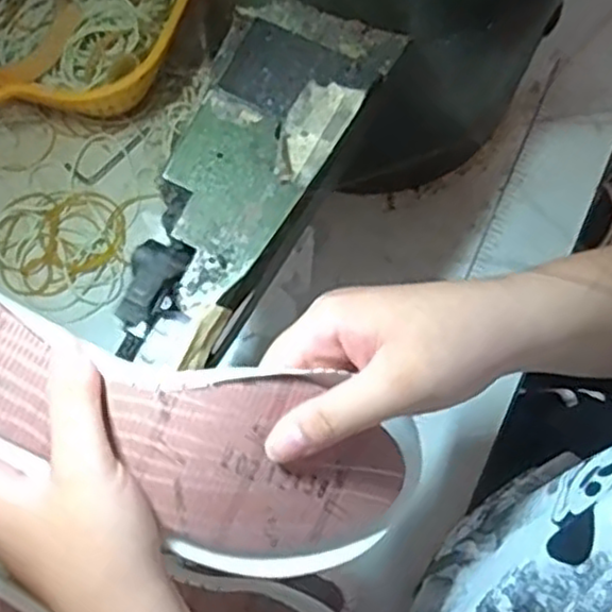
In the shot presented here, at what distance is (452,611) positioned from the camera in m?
0.40

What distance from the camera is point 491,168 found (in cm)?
57.4

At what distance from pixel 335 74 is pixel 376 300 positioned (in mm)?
128

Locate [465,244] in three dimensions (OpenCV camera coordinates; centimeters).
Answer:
(11.7, -4.4, 55.6)

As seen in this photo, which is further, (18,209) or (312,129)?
(18,209)

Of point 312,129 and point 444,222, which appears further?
point 444,222

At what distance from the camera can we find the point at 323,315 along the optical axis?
0.33m

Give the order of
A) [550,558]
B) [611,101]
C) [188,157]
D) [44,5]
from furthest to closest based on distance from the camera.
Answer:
[611,101] > [44,5] > [188,157] > [550,558]

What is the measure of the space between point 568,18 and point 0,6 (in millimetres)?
432

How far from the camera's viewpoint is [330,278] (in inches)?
21.56

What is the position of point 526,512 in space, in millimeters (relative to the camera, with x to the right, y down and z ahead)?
(113, 106, 380)

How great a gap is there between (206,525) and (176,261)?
0.418ft

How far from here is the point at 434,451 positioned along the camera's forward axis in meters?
0.51

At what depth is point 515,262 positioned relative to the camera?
552 mm

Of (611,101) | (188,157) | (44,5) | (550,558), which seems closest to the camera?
(550,558)

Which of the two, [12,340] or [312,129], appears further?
[312,129]

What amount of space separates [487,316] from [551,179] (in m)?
0.29

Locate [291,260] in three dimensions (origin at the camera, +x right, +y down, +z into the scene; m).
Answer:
(-0.011, -0.032, 0.547)

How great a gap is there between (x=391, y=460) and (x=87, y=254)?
0.30 metres

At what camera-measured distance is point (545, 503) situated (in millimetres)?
364

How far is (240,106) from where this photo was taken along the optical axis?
379 mm

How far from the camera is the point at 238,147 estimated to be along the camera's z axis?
37.4 cm

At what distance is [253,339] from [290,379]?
8.44 inches
